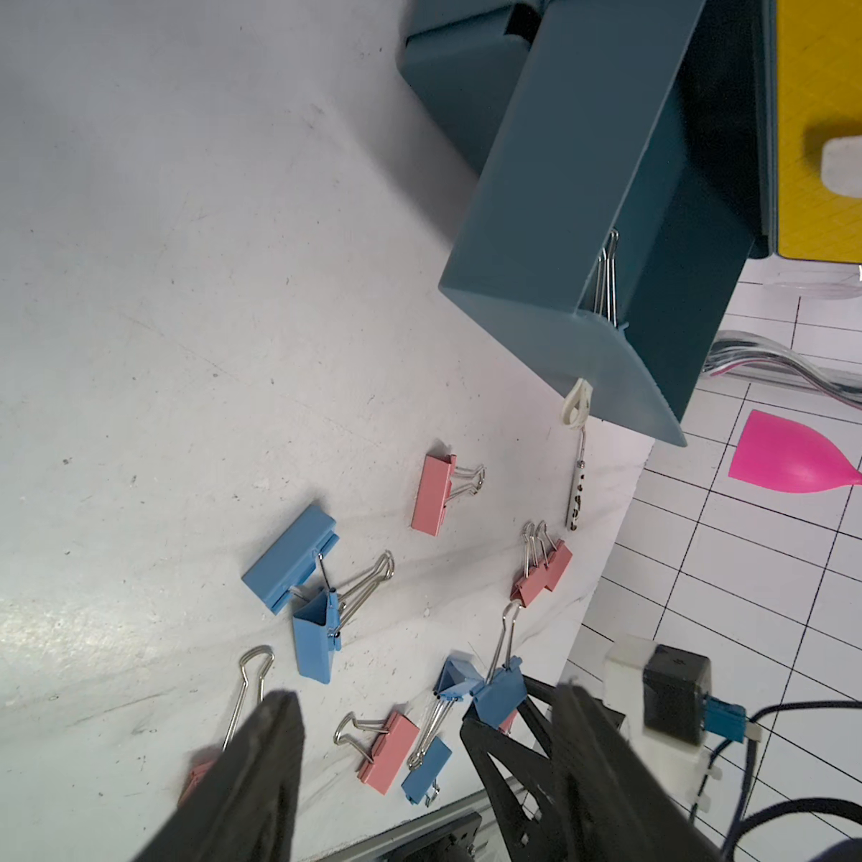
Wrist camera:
- Teleop check: in the wrist view, should I jog up or down to line up with the small blue clip seen at (420, 785), and how far?
(a) 38.4 centimetres down
(b) 38.4 centimetres up
- a
- How far must I push the gripper forward so the fingertips line up with the small blue clip seen at (420, 785)?
(a) 54.7 centimetres
(b) 32.9 centimetres
(c) 19.9 centimetres
(d) 90.8 centimetres
- c
- how far is the small blue clip seen at (420, 785) off the gripper centerline, left or right?
- 0.7 centimetres right.
